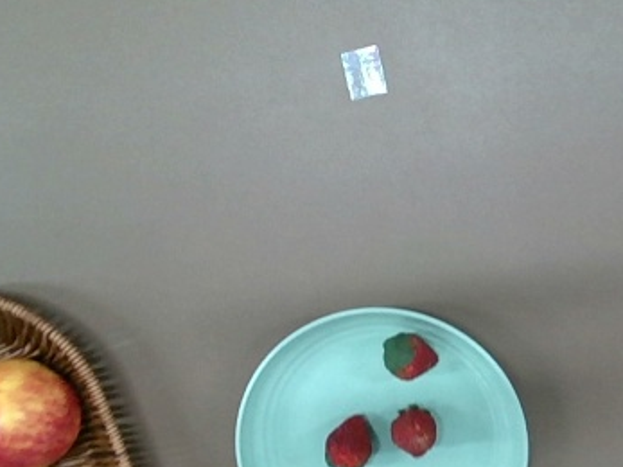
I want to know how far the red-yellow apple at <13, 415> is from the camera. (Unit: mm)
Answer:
448
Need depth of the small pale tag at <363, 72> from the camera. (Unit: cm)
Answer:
45.7
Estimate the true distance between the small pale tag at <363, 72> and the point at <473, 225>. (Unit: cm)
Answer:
12.0
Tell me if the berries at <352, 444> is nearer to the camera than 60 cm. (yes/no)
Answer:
Yes
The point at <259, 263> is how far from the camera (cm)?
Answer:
48.3
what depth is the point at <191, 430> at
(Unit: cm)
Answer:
50.5
